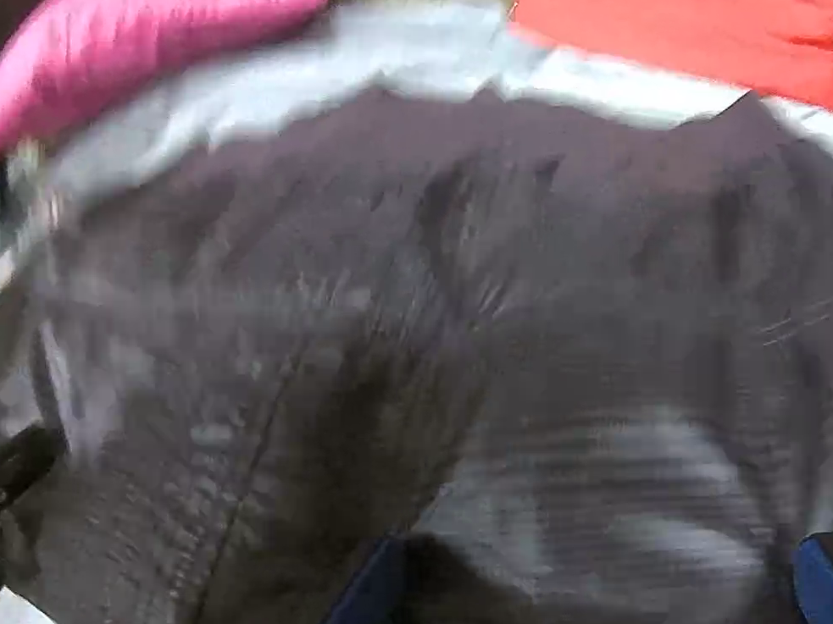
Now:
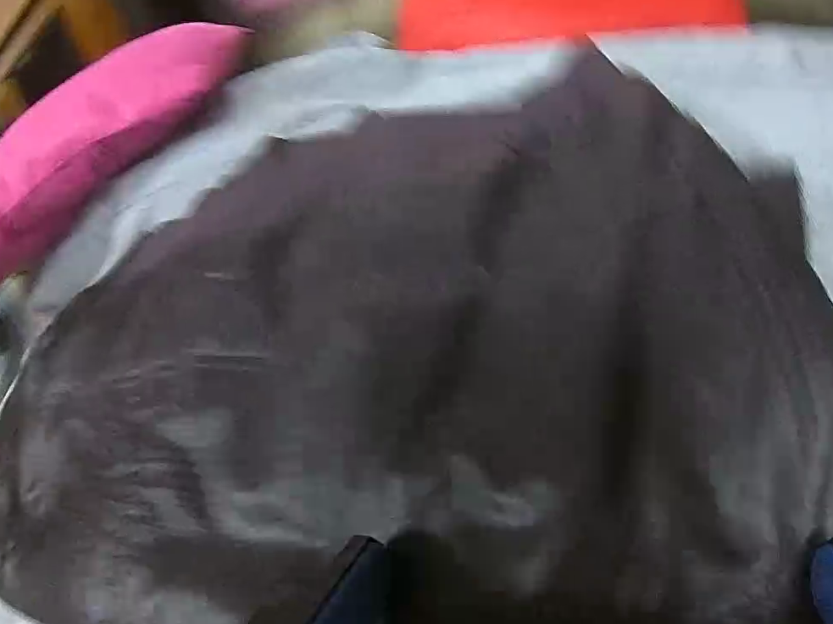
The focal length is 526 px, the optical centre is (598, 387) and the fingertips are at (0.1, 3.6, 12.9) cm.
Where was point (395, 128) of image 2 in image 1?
[539, 110]
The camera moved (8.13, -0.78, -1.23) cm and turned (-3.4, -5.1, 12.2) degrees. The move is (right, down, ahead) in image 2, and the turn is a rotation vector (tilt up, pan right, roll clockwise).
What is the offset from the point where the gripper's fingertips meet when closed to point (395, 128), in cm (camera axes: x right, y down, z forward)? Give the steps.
Same point in image 1: (539, 110)
Lens distortion: too large to triangulate
Depth ≈ 26.9 cm
Right of the camera ≈ -12.1 cm
Down from the camera ≈ -15.5 cm
Offset = (right, down, depth) − fingertips = (-12.1, -15.5, 26.9) − (0.1, 3.6, 12.9) = (-12.2, -19.1, 14.0) cm
Would the fingertips close on that exact spot? no
